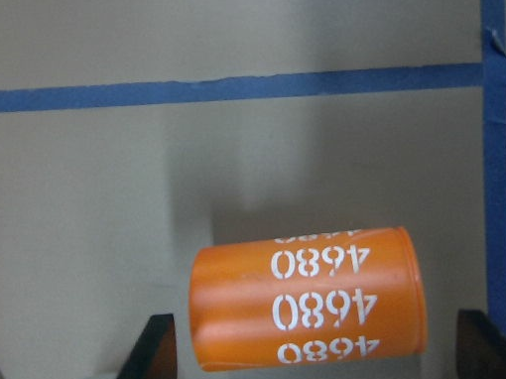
What's the vertical misalignment between the gripper heading and the orange plastic cylinder at x=323, y=297, seen in the wrist cam in inches?
0.4 up

